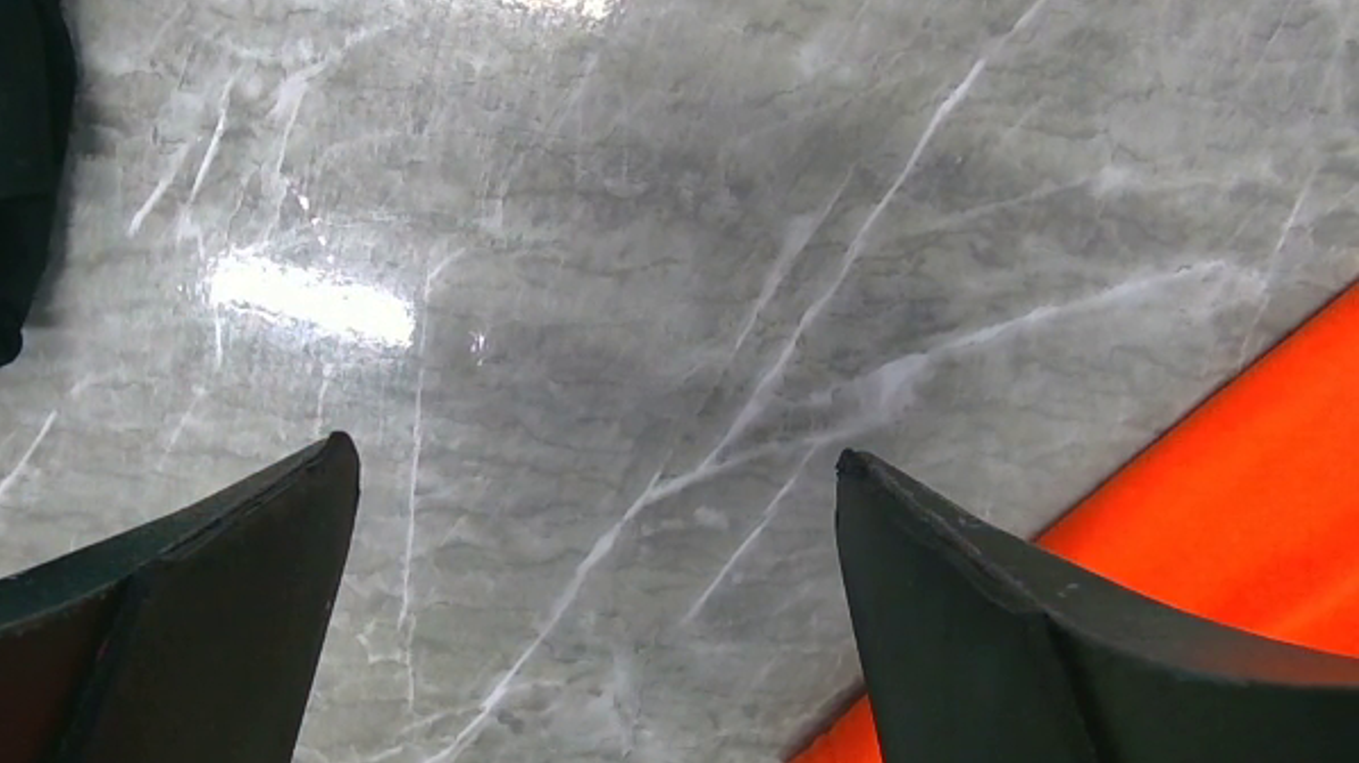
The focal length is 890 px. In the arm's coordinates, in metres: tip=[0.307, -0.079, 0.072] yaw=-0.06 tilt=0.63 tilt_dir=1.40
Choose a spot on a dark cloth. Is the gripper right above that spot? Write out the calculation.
Dark cloth: pixel (3, 60)
Where the gripper would land: (585, 368)
Error right in the picture: about -0.108 m
Error up in the picture: about 0.068 m
Picture right, in the arm's axes = (cos(yaw), sin(yaw)) = (cos(-0.06), sin(-0.06)) = (0.998, -0.060)
Picture up, in the arm's axes = (-sin(yaw), cos(yaw)) = (0.060, 0.998)
Move = error right * picture right + error up * picture up = -0.108 * (0.998, -0.060) + 0.068 * (0.060, 0.998) = (-0.104, 0.074) m
New position = tip + move = (0.307, -0.079) + (-0.104, 0.074) = (0.203, -0.005) m
Length of the move = sqrt((-0.104)^2 + 0.074^2) = 0.128 m
Lined up (within 0.02 m)? 0.128 >= 0.02, so no
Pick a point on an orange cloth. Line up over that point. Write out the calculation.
Orange cloth: pixel (1230, 523)
Where the gripper would land: (585, 368)
Error right in the picture: about 0.161 m
Error up in the picture: about -0.039 m
Picture right, in the arm's axes = (cos(yaw), sin(yaw)) = (cos(-0.06), sin(-0.06)) = (0.998, -0.060)
Picture up, in the arm's axes = (-sin(yaw), cos(yaw)) = (0.060, 0.998)
Move = error right * picture right + error up * picture up = 0.161 * (0.998, -0.060) + (-0.039) * (0.060, 0.998) = (0.158, -0.049) m
New position = tip + move = (0.307, -0.079) + (0.158, -0.049) = (0.465, -0.128) m
Length of the move = sqrt(0.158^2 + (-0.049)^2) = 0.165 m
Lined up to begin with (within 0.02 m)? 0.165 >= 0.02, so no
